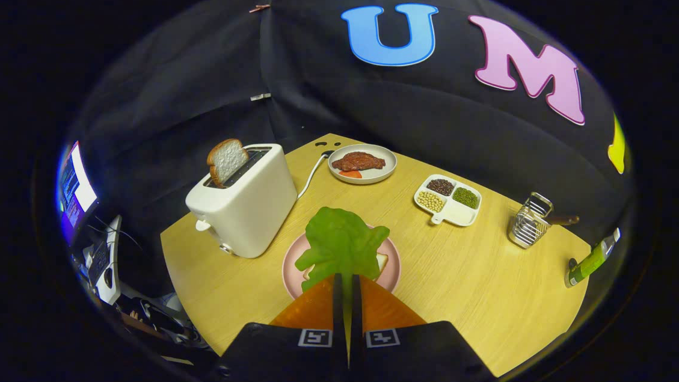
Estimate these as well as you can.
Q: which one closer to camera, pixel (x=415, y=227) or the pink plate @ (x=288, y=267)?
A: The pink plate @ (x=288, y=267) is closer.
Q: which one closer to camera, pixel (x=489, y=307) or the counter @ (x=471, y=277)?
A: Pixel (x=489, y=307) is closer.
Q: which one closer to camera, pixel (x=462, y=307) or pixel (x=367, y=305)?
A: Pixel (x=367, y=305) is closer.
